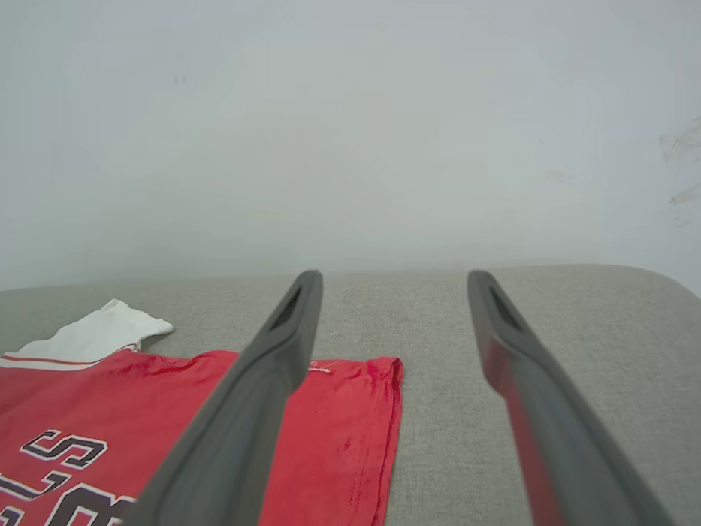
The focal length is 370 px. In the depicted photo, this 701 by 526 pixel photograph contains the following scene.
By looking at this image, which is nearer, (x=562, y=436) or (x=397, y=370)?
(x=562, y=436)

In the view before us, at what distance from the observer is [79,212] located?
0.721 m

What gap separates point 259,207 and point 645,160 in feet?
2.008

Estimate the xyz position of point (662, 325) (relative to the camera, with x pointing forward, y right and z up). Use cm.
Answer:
(33.1, 30.9, -6.3)

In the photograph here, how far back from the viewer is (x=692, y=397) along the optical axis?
0.856ft

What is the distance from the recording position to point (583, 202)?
54.7cm

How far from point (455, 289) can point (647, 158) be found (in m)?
0.373

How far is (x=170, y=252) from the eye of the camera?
2.404ft

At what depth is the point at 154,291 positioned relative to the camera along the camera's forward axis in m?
0.530

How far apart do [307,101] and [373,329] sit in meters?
0.355

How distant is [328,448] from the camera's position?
0.271 metres

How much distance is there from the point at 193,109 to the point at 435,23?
372mm

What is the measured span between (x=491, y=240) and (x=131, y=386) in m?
0.529

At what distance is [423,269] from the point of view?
2.163 ft

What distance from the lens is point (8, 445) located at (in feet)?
1.040

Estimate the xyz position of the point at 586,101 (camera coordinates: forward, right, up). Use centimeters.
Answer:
(47.5, 32.7, 22.6)

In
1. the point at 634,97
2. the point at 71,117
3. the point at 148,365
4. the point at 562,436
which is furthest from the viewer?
the point at 71,117

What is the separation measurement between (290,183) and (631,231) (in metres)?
0.566

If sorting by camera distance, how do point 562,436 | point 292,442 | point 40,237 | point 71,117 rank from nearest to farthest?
1. point 562,436
2. point 292,442
3. point 71,117
4. point 40,237

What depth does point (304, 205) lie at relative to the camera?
63.1 centimetres

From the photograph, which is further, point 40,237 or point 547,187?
point 40,237

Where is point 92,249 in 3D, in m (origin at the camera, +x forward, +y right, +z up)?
(0.766, -0.501, 0.026)

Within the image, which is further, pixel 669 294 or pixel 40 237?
pixel 40 237
